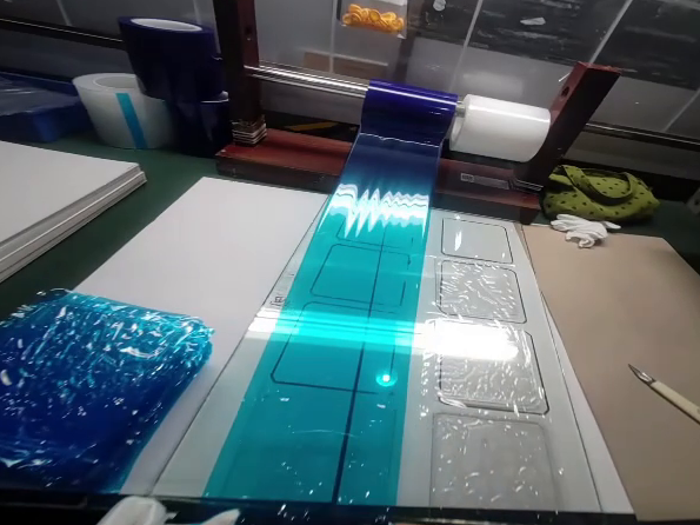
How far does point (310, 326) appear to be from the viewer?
440mm

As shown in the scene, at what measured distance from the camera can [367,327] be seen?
1.459 feet

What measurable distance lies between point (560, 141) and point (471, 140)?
14.6cm

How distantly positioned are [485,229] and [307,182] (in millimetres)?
321

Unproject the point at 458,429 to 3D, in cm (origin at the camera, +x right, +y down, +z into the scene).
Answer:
(10.3, 20.3, 36.5)

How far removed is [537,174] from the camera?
1.837 feet

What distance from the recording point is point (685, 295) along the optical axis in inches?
19.66

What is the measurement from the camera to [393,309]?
468 mm

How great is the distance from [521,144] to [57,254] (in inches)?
25.42

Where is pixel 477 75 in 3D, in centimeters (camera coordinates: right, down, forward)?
(23.2, -45.9, 58.5)

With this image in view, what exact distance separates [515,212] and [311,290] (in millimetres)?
346

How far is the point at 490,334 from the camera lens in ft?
1.446

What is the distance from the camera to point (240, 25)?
455 millimetres

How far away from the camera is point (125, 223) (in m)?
0.544

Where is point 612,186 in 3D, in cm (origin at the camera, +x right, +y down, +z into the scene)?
(53.7, -19.8, 64.6)

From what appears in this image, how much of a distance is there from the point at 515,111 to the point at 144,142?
0.643 meters

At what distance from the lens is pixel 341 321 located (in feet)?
1.479

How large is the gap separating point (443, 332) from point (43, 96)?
2.658 feet
